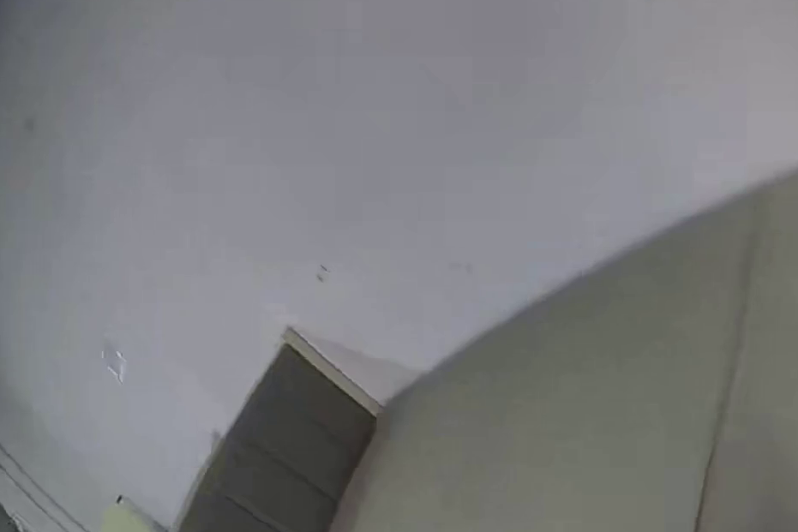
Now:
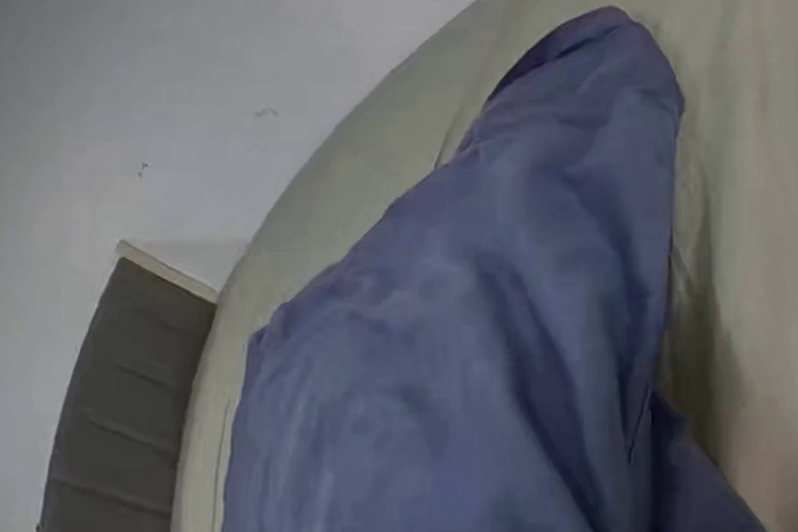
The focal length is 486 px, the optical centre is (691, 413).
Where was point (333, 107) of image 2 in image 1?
[536, 282]
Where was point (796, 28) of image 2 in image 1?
out of view
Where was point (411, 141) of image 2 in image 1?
[655, 426]
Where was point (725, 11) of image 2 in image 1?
out of view
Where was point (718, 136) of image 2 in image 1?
out of view
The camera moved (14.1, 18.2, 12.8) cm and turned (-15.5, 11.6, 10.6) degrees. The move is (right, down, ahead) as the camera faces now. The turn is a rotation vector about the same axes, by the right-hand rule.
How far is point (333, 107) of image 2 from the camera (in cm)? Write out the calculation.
Match in image 1: (536, 282)
Lens distortion: too large to triangulate
Depth ≈ 70.7 cm
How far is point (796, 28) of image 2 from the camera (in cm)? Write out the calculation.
Match in image 1: out of view, so can't triangulate
Depth ≈ 24.1 cm
